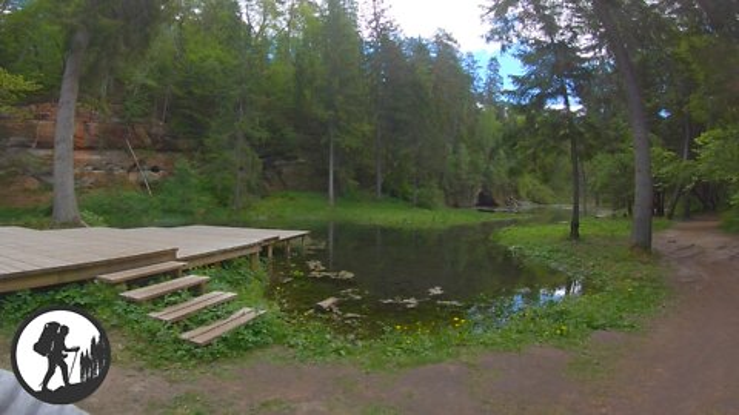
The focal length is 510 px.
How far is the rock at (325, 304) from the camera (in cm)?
865.6
